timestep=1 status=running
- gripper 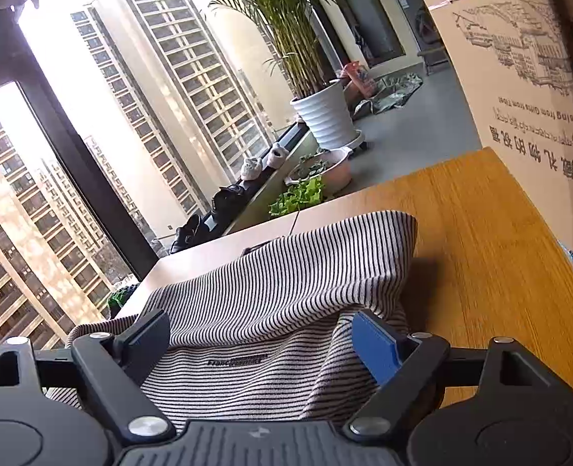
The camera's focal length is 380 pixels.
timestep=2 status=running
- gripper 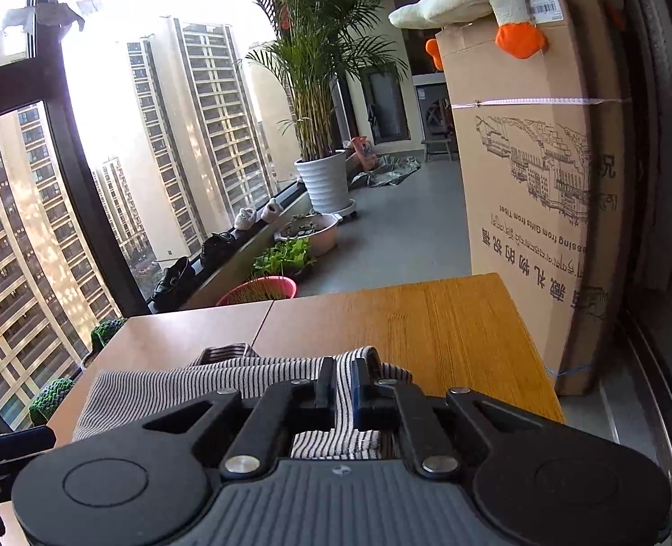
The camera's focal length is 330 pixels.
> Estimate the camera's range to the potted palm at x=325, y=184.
Relative to the camera, the potted palm at x=325, y=184 sits at a depth of 1.968 m.
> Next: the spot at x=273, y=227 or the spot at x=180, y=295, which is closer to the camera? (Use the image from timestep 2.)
Measured from the camera, the closer of the spot at x=273, y=227 and the spot at x=180, y=295 is the spot at x=180, y=295.
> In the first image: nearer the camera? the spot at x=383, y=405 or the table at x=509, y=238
Measured from the camera, the closer of the spot at x=383, y=405 and the table at x=509, y=238 is the spot at x=383, y=405.
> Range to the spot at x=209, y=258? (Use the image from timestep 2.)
The spot at x=209, y=258 has a depth from the camera of 1.367 m.
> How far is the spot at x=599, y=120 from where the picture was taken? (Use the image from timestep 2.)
The spot at x=599, y=120 lies at roughly 0.370 m from the camera.
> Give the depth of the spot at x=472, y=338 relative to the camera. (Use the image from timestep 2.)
The spot at x=472, y=338 has a depth from the camera of 0.270 m.
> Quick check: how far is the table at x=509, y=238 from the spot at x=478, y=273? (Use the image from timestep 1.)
The actual distance between the table at x=509, y=238 and the spot at x=478, y=273 is close to 0.046 m.
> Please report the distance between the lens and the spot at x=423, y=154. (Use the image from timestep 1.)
By my estimate, the spot at x=423, y=154 is 1.721 m from the camera.
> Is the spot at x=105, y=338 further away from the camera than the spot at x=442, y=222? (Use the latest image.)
no
